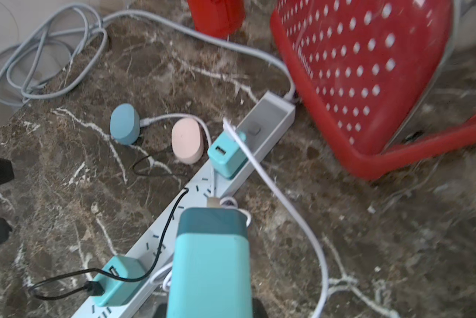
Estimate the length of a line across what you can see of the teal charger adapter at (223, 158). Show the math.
True size ≈ 3.3 cm
Edge pixels: (214, 169), (237, 144)
Size in the image = sqrt((237 - 214)^2 + (169 - 144)^2) = 34 px
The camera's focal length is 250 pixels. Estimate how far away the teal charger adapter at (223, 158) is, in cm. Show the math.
Distance = focal length * true size / size in the image = 250 * 3.3 / 34 = 24.3 cm
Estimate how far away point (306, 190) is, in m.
0.29
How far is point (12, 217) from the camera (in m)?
0.39
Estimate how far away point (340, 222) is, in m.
0.27
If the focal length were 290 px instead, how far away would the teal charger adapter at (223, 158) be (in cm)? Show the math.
Distance = focal length * true size / size in the image = 290 * 3.3 / 34 = 28.1 cm
